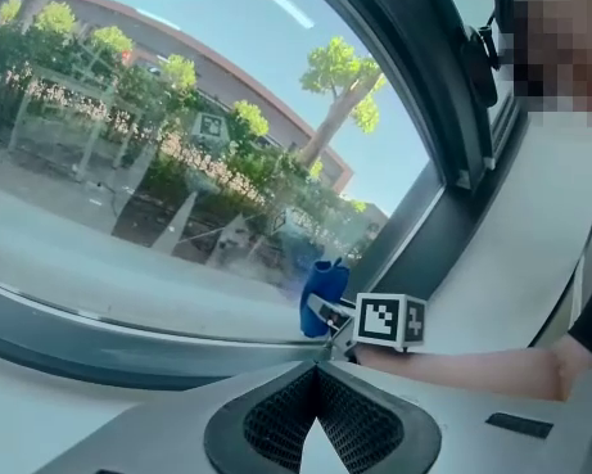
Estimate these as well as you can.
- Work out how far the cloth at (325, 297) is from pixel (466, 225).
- Around 405 millimetres.
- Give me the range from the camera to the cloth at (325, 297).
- Around 325 millimetres.
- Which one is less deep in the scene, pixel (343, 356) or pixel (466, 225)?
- Pixel (343, 356).
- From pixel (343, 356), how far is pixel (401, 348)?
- Around 78 millimetres.
